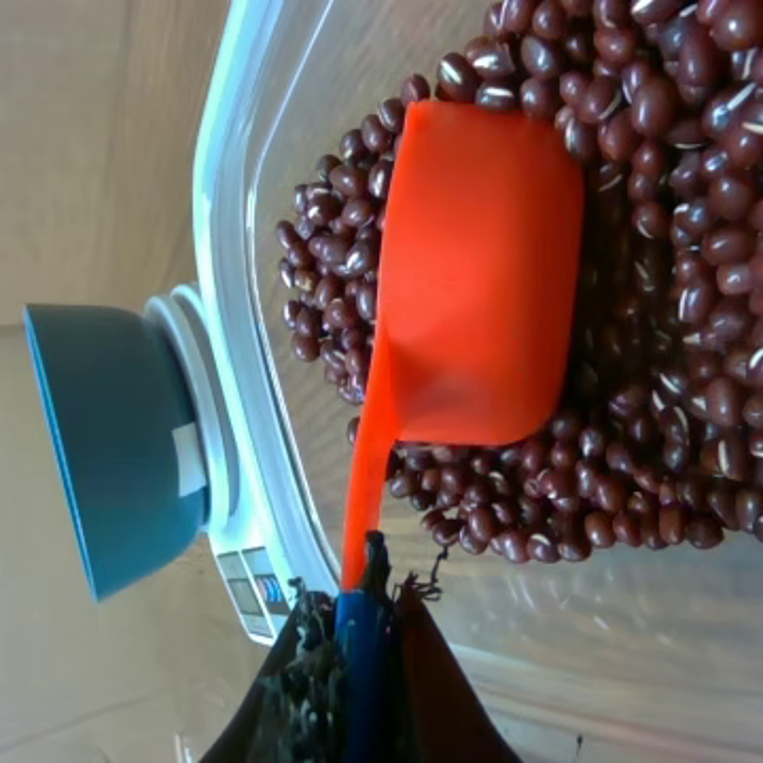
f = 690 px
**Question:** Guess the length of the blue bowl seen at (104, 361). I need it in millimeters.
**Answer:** About 139 millimeters.

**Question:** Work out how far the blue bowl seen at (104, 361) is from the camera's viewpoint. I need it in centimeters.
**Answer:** About 32.8 centimeters.

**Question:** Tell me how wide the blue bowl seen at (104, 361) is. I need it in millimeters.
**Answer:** About 67 millimeters.

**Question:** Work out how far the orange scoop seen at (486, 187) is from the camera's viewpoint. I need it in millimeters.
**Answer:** About 109 millimeters.

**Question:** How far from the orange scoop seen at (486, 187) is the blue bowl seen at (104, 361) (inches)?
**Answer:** About 10.5 inches.

